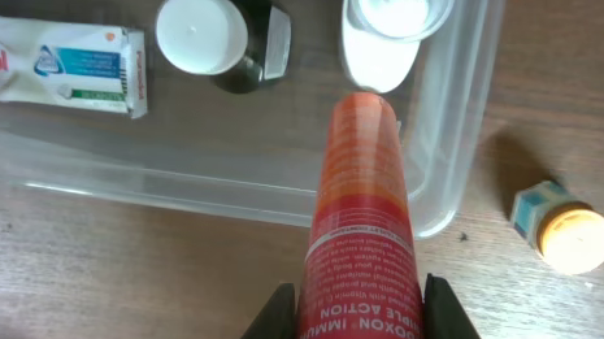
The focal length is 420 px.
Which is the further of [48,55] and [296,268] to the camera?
[296,268]

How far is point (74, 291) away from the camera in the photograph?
332 mm

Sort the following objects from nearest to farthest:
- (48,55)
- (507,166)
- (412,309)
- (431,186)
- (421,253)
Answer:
(412,309), (431,186), (48,55), (507,166), (421,253)

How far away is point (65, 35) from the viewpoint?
0.244 m

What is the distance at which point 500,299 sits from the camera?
29.3 centimetres

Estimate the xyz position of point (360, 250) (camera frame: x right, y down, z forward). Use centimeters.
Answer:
(1.2, 1.6, 8.5)

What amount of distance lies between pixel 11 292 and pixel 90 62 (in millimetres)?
205

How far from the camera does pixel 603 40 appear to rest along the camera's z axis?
24.2cm

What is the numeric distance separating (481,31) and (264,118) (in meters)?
0.154

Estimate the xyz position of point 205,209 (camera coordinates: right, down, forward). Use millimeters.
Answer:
(-42, 18, 191)

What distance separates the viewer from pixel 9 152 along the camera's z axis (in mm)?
308

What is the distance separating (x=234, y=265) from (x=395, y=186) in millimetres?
224

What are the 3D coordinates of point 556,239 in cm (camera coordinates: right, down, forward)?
(14.2, 3.9, 22.5)

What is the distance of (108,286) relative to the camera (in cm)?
32.7

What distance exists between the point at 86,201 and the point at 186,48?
20.0 centimetres

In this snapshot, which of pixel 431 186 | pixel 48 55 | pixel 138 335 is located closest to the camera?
pixel 431 186

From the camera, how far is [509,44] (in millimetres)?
249

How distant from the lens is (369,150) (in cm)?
11.8

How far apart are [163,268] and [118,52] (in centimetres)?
15.7

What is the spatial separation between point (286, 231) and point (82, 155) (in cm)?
15.0

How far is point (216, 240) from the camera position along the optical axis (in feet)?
1.008

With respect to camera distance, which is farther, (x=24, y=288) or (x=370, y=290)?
(x=24, y=288)

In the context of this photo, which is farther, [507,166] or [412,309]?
[507,166]
